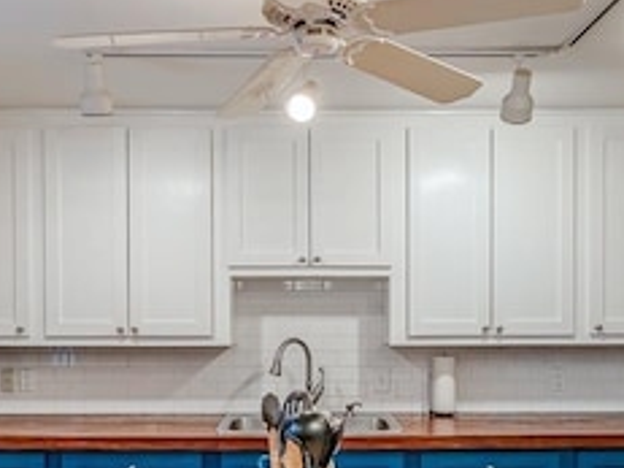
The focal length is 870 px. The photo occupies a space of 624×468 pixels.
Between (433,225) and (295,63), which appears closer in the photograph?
(295,63)

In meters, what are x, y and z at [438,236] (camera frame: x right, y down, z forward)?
(0.57, 0.03, 3.99)

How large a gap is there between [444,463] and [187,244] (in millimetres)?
1502

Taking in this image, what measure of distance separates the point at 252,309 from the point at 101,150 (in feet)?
3.35

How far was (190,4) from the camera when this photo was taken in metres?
2.75

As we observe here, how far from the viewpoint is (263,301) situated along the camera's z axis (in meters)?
4.26

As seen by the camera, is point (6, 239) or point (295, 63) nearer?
point (295, 63)

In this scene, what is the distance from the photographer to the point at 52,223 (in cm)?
398

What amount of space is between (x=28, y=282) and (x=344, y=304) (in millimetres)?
1486

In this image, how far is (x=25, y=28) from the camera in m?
2.98

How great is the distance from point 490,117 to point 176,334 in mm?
1726

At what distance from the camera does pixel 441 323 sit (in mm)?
3952

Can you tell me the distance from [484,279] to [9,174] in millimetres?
2212

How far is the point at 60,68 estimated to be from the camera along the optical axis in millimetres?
3440

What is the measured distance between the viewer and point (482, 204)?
4.01 meters

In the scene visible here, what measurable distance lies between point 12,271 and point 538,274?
7.86ft

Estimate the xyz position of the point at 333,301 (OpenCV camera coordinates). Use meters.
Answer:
(0.11, 0.34, 4.27)

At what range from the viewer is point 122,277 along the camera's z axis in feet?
13.0

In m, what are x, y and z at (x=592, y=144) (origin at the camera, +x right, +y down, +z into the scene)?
(1.27, -0.38, 4.04)

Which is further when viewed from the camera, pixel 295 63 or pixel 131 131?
pixel 131 131

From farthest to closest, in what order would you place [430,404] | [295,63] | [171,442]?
[430,404], [171,442], [295,63]

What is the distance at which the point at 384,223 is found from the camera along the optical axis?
13.1ft

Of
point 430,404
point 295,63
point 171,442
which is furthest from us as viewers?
point 430,404
